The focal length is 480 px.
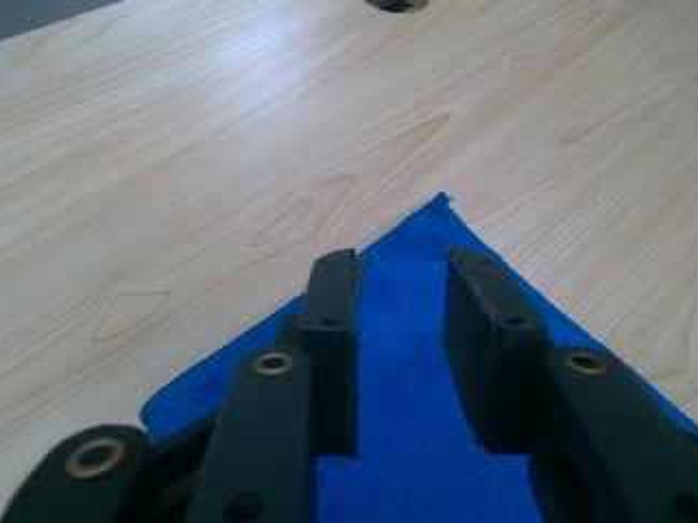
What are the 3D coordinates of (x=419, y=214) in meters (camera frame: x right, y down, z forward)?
(0.032, -0.021, 0.213)

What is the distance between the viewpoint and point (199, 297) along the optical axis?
0.187 metres

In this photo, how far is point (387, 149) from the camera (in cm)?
23.9

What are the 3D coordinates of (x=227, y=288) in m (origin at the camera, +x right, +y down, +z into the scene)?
(-0.048, 0.011, 0.190)

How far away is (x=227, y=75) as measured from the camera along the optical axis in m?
0.257

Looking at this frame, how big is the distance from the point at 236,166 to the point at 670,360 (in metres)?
0.207

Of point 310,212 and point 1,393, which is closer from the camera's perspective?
point 1,393

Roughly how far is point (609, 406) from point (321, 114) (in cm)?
21.6

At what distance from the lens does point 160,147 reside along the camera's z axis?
22.6 centimetres

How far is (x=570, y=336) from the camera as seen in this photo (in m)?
0.191

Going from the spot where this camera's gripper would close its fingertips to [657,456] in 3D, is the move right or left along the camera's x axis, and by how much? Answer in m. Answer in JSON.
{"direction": "right", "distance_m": 0.024}

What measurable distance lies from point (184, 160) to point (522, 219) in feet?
0.533

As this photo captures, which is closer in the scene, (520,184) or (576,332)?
(576,332)

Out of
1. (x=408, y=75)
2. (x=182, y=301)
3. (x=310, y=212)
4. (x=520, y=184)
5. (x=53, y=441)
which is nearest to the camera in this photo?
(x=53, y=441)

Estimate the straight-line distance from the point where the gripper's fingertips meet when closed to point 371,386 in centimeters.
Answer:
7.1

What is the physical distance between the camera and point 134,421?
16.0 cm

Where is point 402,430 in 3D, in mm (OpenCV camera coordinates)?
(19, 60, 166)

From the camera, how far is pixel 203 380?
16.6 centimetres

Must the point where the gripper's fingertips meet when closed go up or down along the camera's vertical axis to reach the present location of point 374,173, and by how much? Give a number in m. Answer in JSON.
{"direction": "up", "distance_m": 0.050}

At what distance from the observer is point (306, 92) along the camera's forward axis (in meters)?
0.256

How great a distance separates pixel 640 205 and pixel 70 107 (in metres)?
0.289

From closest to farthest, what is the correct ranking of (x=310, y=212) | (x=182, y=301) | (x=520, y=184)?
(x=182, y=301) < (x=310, y=212) < (x=520, y=184)

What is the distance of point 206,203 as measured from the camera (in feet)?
0.692

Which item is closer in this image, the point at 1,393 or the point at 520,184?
the point at 1,393

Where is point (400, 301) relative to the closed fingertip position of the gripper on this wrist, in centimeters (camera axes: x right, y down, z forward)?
(1.0, 0.9, 7.9)

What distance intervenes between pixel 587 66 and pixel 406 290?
21.1cm

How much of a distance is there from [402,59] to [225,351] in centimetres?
20.1
